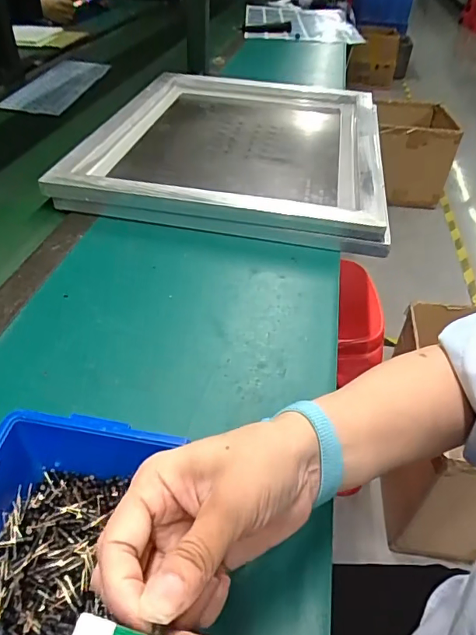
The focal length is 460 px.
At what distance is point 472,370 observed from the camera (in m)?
0.303

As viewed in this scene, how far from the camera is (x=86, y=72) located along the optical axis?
1023 millimetres

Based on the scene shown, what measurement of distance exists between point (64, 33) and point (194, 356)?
43.74 inches

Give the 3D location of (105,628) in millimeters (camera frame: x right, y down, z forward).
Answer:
(-45, 106, 158)

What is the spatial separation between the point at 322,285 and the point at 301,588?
310 millimetres

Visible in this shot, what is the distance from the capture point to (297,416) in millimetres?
242

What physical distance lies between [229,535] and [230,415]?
186 mm

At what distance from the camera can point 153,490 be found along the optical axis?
0.203 metres

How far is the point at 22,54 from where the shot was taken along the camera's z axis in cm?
104.4

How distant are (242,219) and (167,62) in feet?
1.826

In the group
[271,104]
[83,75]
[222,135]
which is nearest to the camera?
[222,135]

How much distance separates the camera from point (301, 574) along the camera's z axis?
279 mm

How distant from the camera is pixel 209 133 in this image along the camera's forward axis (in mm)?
741

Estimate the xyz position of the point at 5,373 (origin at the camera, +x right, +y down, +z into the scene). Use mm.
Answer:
(-190, 46, 379)

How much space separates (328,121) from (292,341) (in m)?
0.631

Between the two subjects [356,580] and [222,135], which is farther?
[222,135]

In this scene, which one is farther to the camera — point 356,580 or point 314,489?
point 356,580

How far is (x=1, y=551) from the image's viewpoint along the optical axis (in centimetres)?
25.5

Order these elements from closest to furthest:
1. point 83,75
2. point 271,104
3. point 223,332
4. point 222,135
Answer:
point 223,332 → point 222,135 → point 271,104 → point 83,75

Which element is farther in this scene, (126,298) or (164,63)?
(164,63)

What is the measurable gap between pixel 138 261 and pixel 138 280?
0.137ft

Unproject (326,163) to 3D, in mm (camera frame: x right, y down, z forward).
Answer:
(137, -240, 718)

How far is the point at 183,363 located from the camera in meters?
0.404
